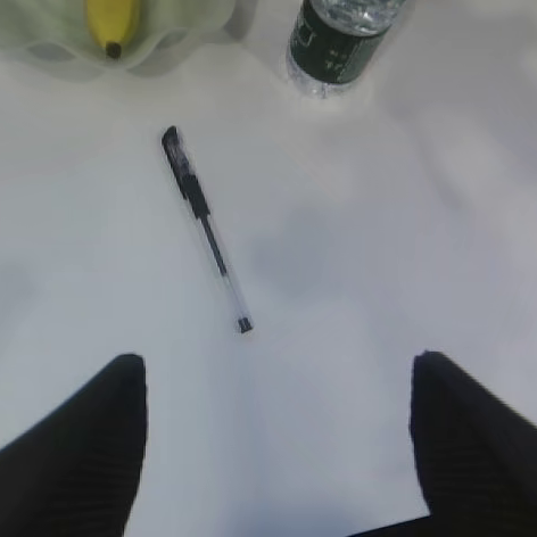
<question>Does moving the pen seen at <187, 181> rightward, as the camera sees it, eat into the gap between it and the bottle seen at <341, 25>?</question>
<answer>yes</answer>
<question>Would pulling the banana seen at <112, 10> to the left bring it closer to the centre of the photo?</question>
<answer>no</answer>
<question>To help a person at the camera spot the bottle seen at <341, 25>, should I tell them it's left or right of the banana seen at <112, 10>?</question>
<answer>right</answer>
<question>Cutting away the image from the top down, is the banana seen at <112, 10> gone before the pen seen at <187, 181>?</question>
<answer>yes</answer>
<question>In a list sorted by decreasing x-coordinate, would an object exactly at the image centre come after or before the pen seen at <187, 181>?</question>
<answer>before</answer>
